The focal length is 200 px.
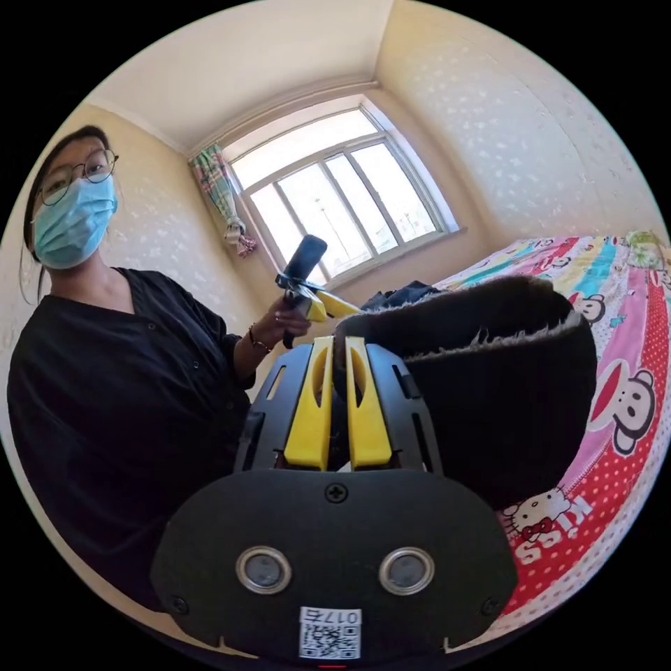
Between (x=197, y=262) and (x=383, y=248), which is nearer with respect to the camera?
(x=197, y=262)

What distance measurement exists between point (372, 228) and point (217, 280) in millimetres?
1451

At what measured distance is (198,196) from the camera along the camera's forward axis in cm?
128.5

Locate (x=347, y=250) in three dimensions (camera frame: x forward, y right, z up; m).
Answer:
(1.764, 0.130, 0.884)

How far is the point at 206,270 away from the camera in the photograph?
114.1cm

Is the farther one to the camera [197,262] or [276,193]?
[276,193]

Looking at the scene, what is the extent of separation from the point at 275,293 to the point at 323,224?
2.647 feet

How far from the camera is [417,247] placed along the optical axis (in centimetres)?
154.7

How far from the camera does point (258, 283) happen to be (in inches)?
66.08

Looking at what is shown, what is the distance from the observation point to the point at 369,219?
166.9 centimetres

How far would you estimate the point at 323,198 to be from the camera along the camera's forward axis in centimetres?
161.8

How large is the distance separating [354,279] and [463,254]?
1.08 meters

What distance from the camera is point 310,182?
5.144 ft

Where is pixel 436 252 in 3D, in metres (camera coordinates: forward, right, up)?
(1.543, 0.935, 0.822)

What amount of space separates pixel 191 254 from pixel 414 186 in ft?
6.83

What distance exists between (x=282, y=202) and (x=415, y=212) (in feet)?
4.37

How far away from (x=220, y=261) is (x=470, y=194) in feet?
7.70

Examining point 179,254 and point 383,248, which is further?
point 383,248

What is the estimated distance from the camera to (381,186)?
1565 mm

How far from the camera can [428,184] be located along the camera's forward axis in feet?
4.68

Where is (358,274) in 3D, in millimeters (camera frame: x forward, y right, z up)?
(1667, 218, 606)
